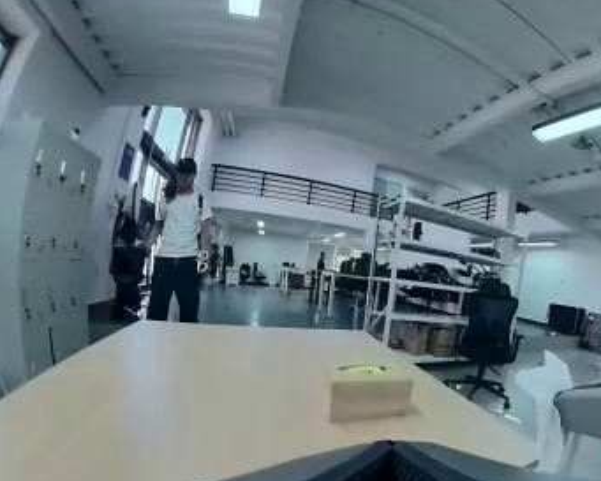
Input: From the camera's point of view, is the spot at (312,416) or the spot at (511,177) farther away? Format: JSON
Output: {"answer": "spot at (511,177)"}
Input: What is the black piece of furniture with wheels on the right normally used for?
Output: Sitting on
Input: Report the depth value at the box located at (370,392). Measure in centimeters. Format: JSON
Output: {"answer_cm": 40}
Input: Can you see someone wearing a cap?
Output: Yes, one person
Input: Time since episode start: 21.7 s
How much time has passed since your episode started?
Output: 21.7 seconds have passed since the episode started.
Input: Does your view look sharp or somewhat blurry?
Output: Somewhat blurry
Input: What's the z-distance of the spot at (214,444) from the camera? Measure in centimeters. Format: JSON
Output: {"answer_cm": 33}
